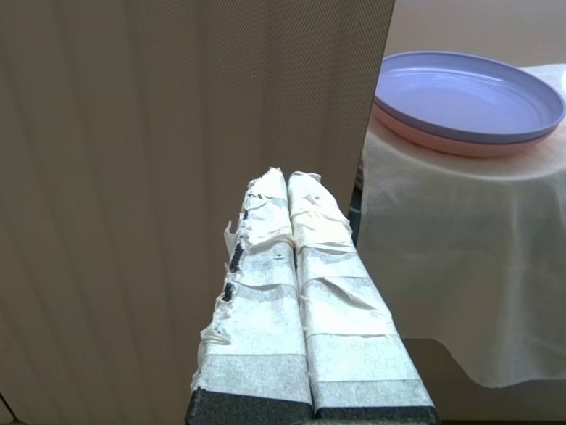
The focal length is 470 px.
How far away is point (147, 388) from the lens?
0.572m

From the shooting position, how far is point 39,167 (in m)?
0.345

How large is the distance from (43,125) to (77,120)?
2.6 cm

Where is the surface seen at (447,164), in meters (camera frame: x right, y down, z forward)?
(0.147, -0.043, 0.435)

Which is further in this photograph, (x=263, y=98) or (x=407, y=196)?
(x=407, y=196)

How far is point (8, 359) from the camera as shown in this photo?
513 millimetres

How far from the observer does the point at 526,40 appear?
66.8 cm

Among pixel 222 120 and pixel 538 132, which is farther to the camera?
pixel 538 132

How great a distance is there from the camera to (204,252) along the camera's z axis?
0.415 meters

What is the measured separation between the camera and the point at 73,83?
304mm

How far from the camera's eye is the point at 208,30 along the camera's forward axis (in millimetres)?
288

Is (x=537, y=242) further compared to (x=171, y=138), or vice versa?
(x=537, y=242)

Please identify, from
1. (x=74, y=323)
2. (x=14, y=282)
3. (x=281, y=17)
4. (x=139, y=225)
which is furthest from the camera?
(x=74, y=323)

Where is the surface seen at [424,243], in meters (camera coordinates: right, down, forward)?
(0.129, 0.029, 0.444)

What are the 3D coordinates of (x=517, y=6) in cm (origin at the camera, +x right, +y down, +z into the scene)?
(30.4, -26.9, 63.7)

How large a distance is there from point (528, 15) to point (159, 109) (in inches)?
21.91

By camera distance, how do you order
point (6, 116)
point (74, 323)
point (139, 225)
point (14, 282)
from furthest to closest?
point (74, 323) → point (14, 282) → point (139, 225) → point (6, 116)

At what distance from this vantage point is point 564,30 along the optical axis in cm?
66.5

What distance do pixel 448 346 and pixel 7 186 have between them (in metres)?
0.459

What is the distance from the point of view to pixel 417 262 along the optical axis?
1.495 ft

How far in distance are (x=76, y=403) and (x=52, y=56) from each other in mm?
481

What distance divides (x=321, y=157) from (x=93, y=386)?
1.396 feet

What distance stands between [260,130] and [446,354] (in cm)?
39.1
